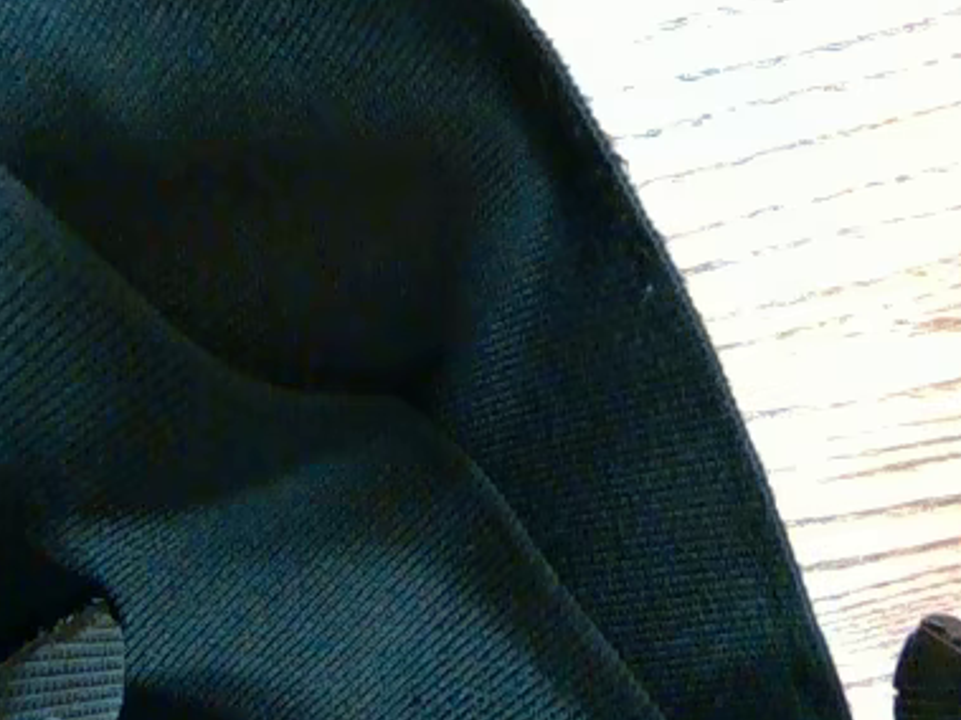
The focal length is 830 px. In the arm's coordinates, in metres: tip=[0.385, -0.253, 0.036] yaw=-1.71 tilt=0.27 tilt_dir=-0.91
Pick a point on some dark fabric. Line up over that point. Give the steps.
Dark fabric: at (204, 338)
Where the gripper would land: (478, 552)
Gap right in the image ≈ -0.037 m
Gap up in the image ≈ 0.029 m
Image right, in the arm's axes = (cos(yaw), sin(yaw)) = (cos(-1.71), sin(-1.71)) = (-0.139, -0.990)
Image up, in the arm's axes = (-sin(yaw), cos(yaw)) = (0.990, -0.139)
Move = gap right × image right + gap up × image up = -0.037 × (-0.139, -0.990) + 0.029 × (0.990, -0.139) = (0.034, 0.033) m
Goal = tip + move = (0.385, -0.253) + (0.034, 0.033) = (0.419, -0.220) m
Distance to move = √(0.034² + 0.033²) = 0.047 m
Already lined up (within 0.02 m)? 0.047 ≥ 0.02, so no
